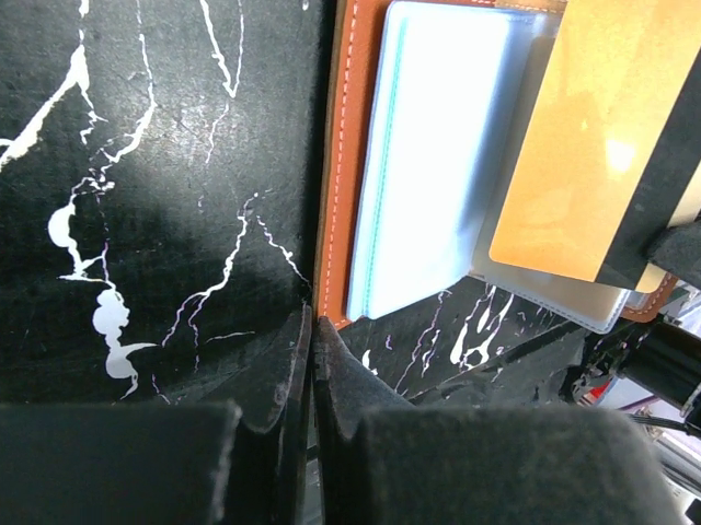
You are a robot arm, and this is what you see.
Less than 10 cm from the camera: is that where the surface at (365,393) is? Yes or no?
Yes

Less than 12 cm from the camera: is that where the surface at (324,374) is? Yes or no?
Yes

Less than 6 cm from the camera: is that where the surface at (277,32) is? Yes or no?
No

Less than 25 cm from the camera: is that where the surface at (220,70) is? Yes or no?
Yes

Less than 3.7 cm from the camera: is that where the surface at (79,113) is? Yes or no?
No

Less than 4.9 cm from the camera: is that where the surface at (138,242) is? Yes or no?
No

